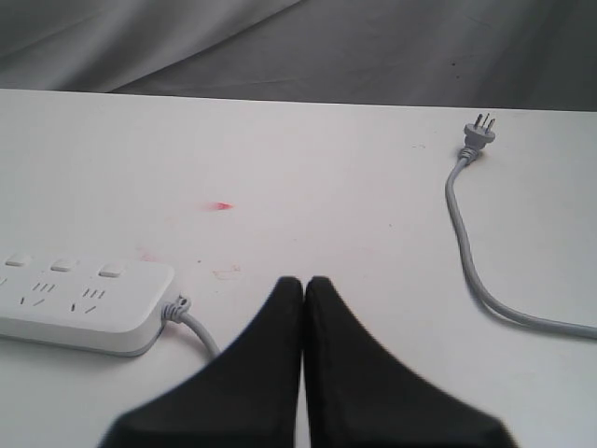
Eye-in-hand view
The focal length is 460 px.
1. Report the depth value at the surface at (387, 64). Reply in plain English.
The depth of the surface at (387, 64) is 119.2 cm.
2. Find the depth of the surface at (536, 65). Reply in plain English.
The distance from the camera to the surface at (536, 65) comes out to 112.1 cm.
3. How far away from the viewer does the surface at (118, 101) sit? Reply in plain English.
Seen from the camera, the surface at (118, 101) lies at a depth of 73.4 cm.
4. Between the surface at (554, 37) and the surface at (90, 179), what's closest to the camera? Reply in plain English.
Comparing the surface at (554, 37) with the surface at (90, 179), the nearer to the camera is the surface at (90, 179).
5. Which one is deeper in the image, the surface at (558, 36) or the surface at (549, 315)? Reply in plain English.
Checking the surface at (549, 315) against the surface at (558, 36), the farther from the camera turns out to be the surface at (558, 36).
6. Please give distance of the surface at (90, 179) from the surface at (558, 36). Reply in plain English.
Measured point to point, the surface at (90, 179) and the surface at (558, 36) are 106.7 cm apart.
